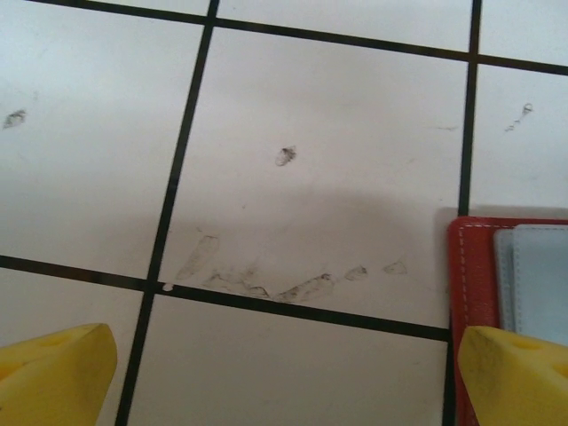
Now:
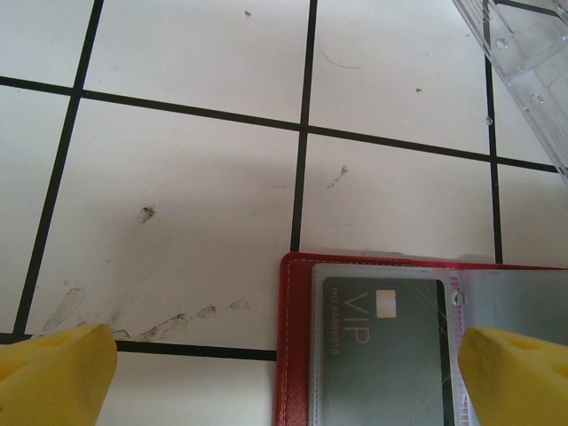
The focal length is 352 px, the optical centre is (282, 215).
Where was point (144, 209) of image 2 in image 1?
[283, 150]
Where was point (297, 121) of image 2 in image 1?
[464, 49]
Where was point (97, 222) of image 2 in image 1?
[231, 163]
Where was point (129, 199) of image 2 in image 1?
[266, 138]
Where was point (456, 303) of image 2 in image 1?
out of view
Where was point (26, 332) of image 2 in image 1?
[159, 279]
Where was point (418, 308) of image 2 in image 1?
out of view
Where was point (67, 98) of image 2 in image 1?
[201, 27]
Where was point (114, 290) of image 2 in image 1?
[250, 241]
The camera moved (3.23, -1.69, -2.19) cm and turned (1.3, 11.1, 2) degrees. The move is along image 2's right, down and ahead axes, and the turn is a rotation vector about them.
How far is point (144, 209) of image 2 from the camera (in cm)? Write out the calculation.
In image 1: (283, 150)
Lens distortion: small
Without the rotation = (283, 150) rotated by (-1.3, -11.1, -2) degrees = (212, 158)
Disparity in x = 212 - 144 = 68 px
Pixels from centre = 212 - 282 = -70 px
Depth = (focal length · move right - pixels from centre · move ahead) / disparity = (352 · 3.23 - (-70) · (-2.19)) / 68 = (1136.96 - 153.3) / 68 = 983.66 / 68 = 14.5 cm
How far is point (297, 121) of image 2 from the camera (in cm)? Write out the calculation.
In image 1: (464, 49)
Lens distortion: small
Without the rotation = (464, 49) rotated by (-1.3, -11.1, -2) degrees = (378, 66)
Disparity in x = 378 - 297 = 81 px
Pixels from centre = 378 - 282 = 96 px
Depth = (focal length · move right - pixels from centre · move ahead) / disparity = (352 · 3.23 - 96 · (-2.19)) / 81 = (1136.96 - (-210.24)) / 81 = 1347.2 / 81 = 16.6 cm
